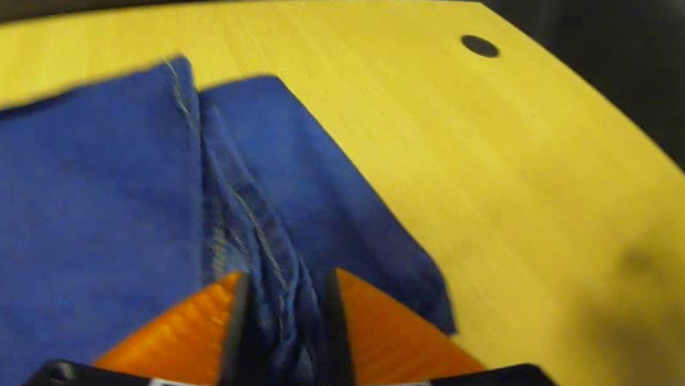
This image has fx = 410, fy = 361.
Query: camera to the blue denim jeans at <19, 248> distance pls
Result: 15.5 cm
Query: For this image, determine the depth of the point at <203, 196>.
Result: 20.0 cm
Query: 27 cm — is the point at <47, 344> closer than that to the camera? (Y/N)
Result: Y
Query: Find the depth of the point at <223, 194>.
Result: 20.4 cm
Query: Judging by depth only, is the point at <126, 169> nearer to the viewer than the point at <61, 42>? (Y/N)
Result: Y
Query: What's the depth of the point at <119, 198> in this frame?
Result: 19.0 cm
